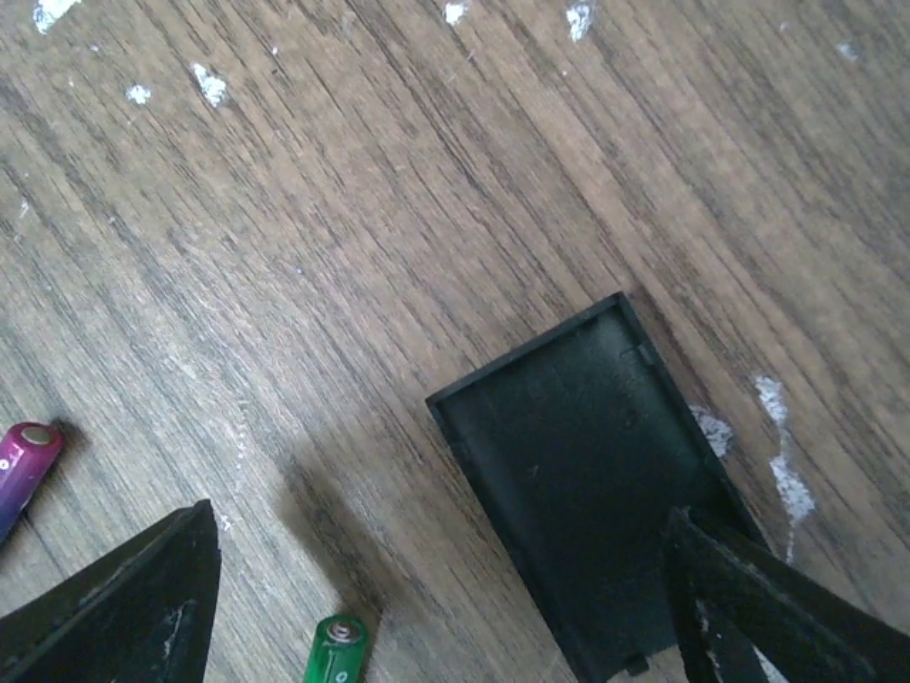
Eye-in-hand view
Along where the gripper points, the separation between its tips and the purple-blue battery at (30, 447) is 2.2 centimetres.
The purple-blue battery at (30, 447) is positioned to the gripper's left.
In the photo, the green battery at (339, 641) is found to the left of the gripper.
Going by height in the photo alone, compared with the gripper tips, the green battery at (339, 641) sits lower.
